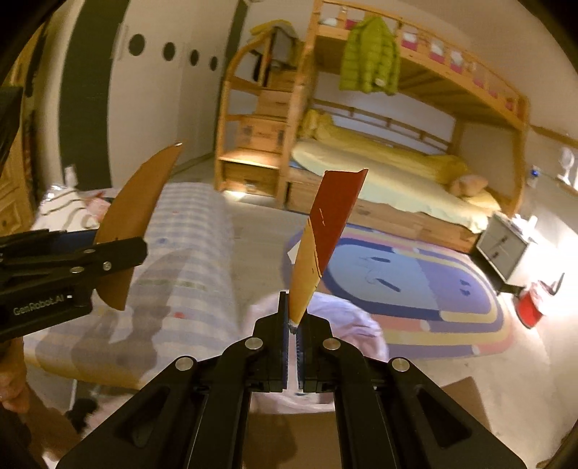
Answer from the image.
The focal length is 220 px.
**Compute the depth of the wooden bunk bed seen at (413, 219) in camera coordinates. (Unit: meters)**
Looks like 1.294 m.

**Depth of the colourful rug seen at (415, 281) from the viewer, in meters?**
Somewhere near 0.996 m.

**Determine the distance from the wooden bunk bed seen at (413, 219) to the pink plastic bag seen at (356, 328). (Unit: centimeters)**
The distance is about 113.4 cm.

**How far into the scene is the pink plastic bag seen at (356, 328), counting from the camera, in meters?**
0.436 m from the camera.

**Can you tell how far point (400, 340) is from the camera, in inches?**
Maybe 27.4 in.

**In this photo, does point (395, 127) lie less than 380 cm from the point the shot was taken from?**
Yes

